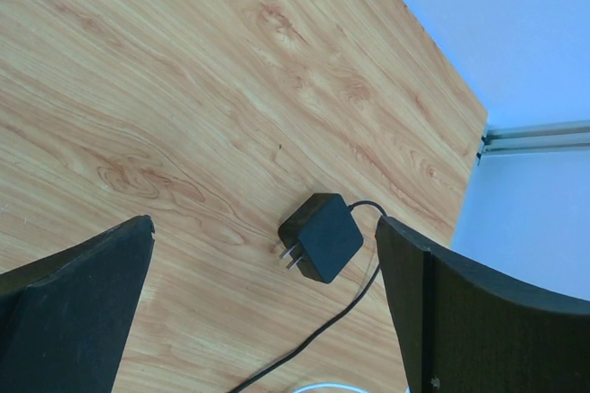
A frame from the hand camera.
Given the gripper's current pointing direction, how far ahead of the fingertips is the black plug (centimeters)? 9.9
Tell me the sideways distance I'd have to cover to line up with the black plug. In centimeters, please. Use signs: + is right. 4.2
